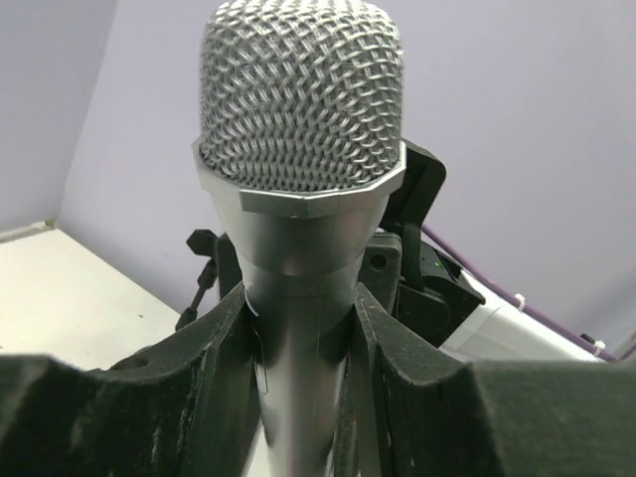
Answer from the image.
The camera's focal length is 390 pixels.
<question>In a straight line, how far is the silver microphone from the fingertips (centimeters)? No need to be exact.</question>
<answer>approx. 8 centimetres</answer>
